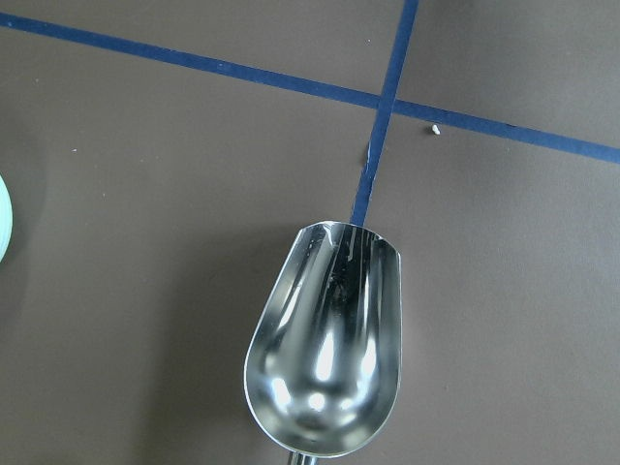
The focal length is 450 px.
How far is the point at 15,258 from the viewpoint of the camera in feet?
1.09

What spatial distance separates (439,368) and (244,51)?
0.27 meters

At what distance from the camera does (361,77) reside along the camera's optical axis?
0.32m

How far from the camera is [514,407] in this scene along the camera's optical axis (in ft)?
1.02

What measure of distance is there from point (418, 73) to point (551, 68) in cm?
9.3

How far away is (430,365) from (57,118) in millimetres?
325

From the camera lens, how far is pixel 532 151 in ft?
1.03

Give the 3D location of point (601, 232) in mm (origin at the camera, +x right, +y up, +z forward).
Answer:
(201, -1, 310)

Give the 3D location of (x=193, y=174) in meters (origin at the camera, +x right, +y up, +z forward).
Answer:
(-0.086, 0.041, 0.325)

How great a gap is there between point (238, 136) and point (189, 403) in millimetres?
197

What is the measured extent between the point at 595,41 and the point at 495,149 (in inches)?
4.05

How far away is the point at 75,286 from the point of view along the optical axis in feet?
1.08

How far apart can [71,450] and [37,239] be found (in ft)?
0.52

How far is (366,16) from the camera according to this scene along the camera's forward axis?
0.32m

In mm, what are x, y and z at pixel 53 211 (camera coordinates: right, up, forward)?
(-190, 14, 330)

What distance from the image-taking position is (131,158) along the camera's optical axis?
0.33m

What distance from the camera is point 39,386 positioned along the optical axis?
1.081 feet

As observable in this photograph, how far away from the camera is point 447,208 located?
1.035 feet
